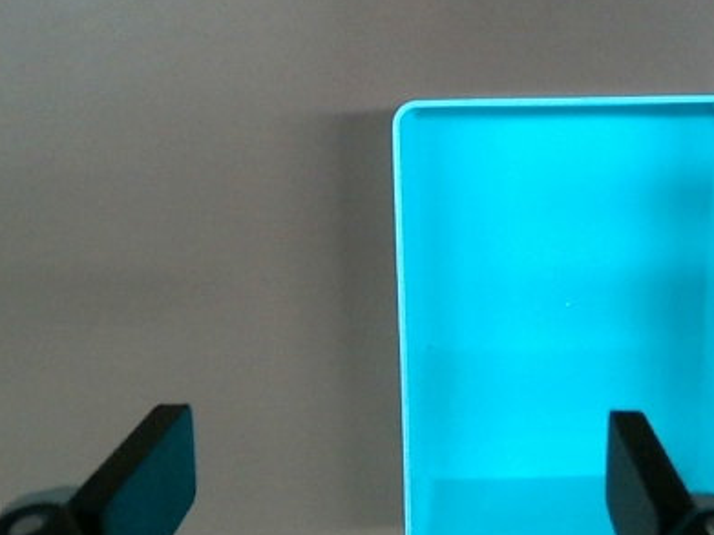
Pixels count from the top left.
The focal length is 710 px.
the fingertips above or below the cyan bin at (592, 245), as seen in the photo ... below
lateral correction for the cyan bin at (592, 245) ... right
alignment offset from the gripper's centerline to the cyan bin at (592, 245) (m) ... 0.118 to the right, 0.042 down
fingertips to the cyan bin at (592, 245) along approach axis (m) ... 0.364
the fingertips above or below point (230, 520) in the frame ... above
